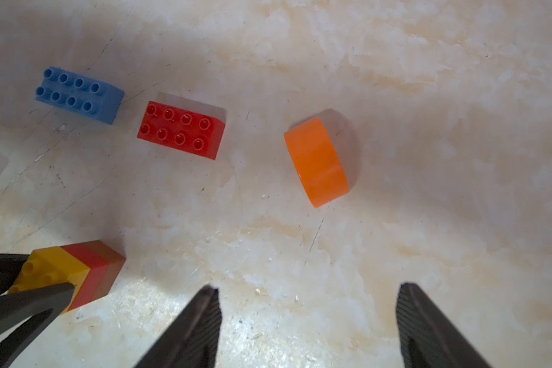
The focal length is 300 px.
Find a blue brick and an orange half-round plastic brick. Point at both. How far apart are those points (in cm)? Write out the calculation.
Blue brick: at (70, 91), depth ≈ 26.6 cm
Orange half-round plastic brick: at (318, 166), depth ≈ 22.0 cm
Difference across the image ≈ 22.8 cm
Depth difference = 26.6 - 22.0 = 4.6 cm
Distance = sqrt(difference across the image^2 + depth difference^2) = sqrt(22.8^2 + 4.6^2) = 23.3 cm
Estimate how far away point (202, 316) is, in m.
0.080
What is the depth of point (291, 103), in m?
0.267
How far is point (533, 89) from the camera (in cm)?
25.3
